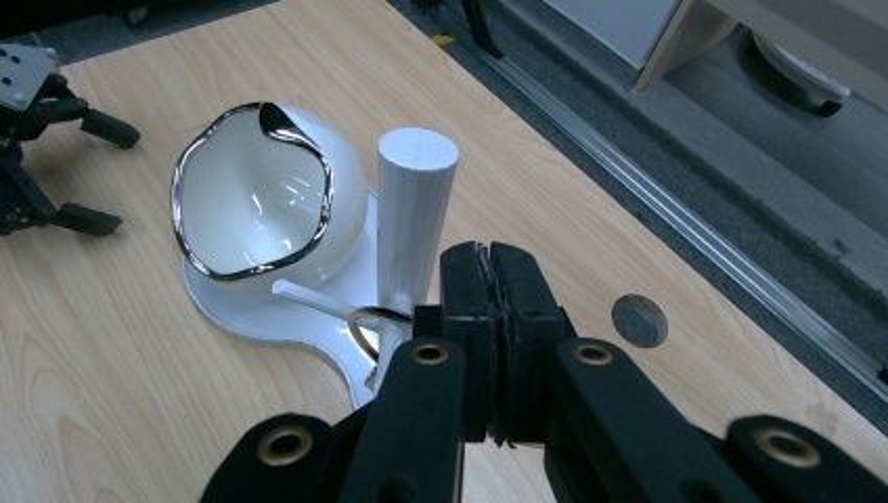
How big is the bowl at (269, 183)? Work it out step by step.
Physical span ≈ 13.2 cm
Opposite edges: (170, 198), (367, 198)
Apparent span = 367 - 170 = 197 px
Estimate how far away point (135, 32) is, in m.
1.337
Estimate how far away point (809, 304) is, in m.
1.150
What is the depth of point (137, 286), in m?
0.351
